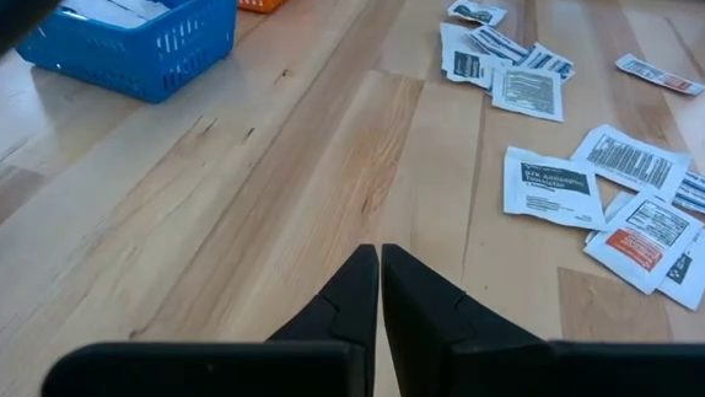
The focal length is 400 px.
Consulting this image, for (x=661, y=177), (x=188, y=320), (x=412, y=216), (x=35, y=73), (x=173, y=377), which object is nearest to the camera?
(x=173, y=377)

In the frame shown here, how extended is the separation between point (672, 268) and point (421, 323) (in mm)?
192

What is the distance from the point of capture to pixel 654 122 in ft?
0.94

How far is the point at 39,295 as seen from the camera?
169 mm

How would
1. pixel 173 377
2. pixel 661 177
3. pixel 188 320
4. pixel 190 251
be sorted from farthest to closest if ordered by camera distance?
pixel 661 177 > pixel 190 251 > pixel 188 320 > pixel 173 377

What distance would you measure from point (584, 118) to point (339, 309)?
284mm

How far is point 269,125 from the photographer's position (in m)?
0.26

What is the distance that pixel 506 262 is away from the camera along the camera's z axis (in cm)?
19.6

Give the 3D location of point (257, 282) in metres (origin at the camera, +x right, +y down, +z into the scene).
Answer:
(-0.043, 0.038, 0.180)

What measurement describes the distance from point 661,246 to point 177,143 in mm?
275

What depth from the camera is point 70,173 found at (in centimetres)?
21.9

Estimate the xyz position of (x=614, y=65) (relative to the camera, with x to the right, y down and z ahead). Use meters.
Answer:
(0.226, -0.114, 0.343)

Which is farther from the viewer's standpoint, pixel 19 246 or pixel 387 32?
pixel 387 32

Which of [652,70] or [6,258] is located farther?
[652,70]

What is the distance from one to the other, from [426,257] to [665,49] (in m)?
0.35

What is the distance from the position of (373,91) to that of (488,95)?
8.6cm

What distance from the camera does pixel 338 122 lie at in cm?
26.7

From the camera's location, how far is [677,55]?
363 millimetres

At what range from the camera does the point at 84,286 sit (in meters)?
0.17

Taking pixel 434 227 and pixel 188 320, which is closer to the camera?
pixel 188 320

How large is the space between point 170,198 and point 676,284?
25.6cm

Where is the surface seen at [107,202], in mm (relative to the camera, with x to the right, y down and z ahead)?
(-130, 2, 207)

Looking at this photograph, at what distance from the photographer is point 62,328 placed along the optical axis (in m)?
0.16
